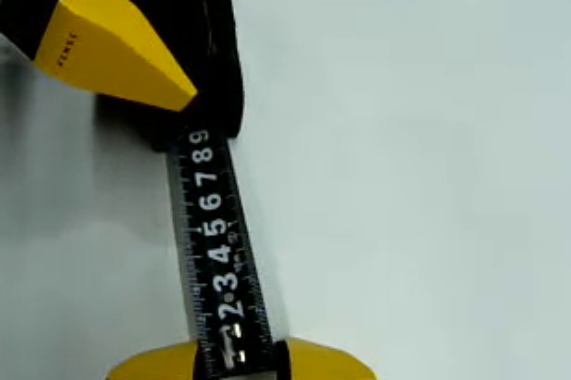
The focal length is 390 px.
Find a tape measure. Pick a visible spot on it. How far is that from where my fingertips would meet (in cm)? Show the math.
Where the fingertips would meet: at (254, 326), depth ≈ 12.5 cm
Tape measure: at (227, 304), depth ≈ 11.3 cm
Ahead = object depth - fingertip depth = 11.3 - 12.5 = -1.2 cm
Right of the fingertips ≈ -0.9 cm
Down from the fingertips ≈ -1.4 cm
Distance = √(ahead² + right² + down²) = √((-1.2)² + (-0.9)² + (-1.4)²) = 2.1 cm
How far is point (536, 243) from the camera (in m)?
0.135
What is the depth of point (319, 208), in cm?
15.0
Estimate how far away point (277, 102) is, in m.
0.175
